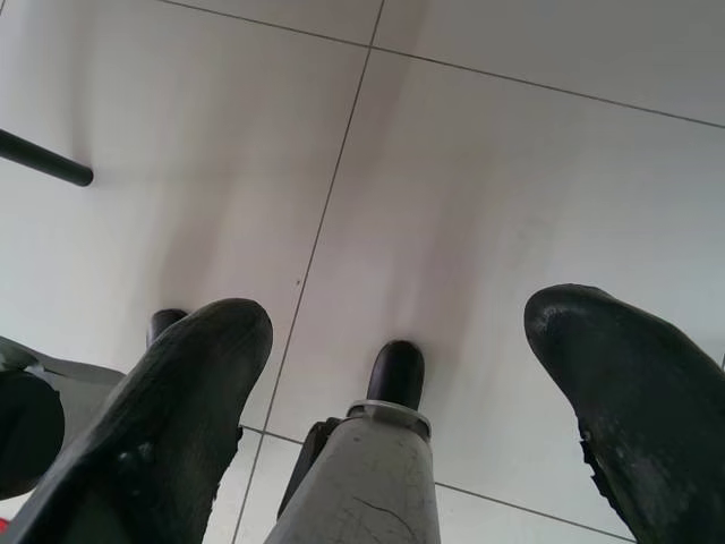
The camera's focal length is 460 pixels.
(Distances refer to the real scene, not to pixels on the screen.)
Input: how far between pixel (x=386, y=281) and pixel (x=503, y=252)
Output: Roughly 16.9 cm in a straight line.
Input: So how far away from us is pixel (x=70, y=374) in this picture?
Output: It's about 38.5 cm away.
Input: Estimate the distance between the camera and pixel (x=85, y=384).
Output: Its depth is about 38.9 cm.
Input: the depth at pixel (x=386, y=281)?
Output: Close to 65.3 cm.
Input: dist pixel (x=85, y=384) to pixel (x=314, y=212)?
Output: Looks like 37.5 cm.
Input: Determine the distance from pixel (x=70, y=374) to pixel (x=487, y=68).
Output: Around 65.1 cm.
